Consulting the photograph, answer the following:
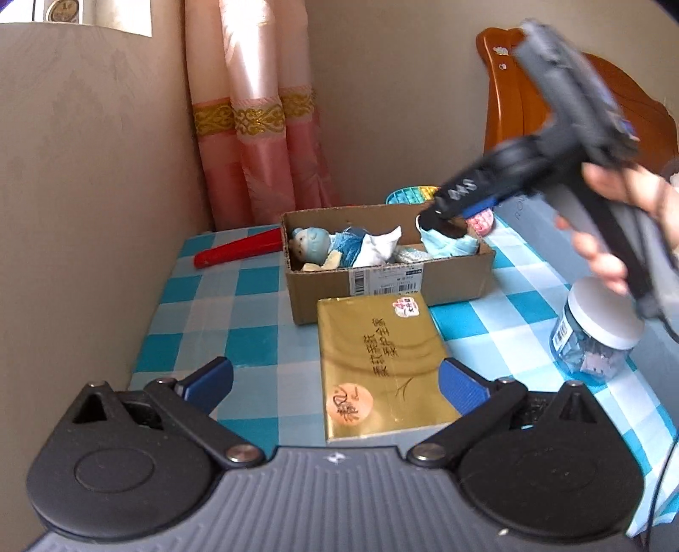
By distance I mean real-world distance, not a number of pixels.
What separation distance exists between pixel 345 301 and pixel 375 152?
3.253 ft

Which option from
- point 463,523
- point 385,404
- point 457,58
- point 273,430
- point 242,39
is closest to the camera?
point 463,523

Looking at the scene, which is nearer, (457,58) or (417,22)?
(417,22)

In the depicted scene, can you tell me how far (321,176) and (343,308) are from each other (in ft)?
2.768

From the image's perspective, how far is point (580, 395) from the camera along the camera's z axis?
7.3 cm

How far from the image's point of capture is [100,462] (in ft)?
0.149

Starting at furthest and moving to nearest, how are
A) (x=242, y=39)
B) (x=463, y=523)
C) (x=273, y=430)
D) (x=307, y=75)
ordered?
(x=307, y=75) > (x=242, y=39) > (x=273, y=430) > (x=463, y=523)

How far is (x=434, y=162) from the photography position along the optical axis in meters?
1.157

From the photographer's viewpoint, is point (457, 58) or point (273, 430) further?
point (457, 58)

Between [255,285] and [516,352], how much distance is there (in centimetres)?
31.5

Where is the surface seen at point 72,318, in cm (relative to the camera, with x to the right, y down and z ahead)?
(-22.1, 2.8, 19.5)

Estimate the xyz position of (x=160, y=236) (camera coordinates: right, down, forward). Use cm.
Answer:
(-24.9, -7.0, 39.6)

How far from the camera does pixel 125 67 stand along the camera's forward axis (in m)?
0.251

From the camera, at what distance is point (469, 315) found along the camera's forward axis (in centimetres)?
33.3

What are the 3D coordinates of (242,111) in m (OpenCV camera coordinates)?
(-0.156, -0.292, 0.456)

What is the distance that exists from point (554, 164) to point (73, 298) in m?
0.359

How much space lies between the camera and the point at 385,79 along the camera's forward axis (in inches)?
36.95

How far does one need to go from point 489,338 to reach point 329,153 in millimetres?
967

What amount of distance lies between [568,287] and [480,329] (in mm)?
184

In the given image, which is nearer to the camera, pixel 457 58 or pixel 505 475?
pixel 505 475

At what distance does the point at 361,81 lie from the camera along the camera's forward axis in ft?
3.073

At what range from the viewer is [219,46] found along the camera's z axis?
16.61 inches

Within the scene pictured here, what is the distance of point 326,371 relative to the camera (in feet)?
0.697
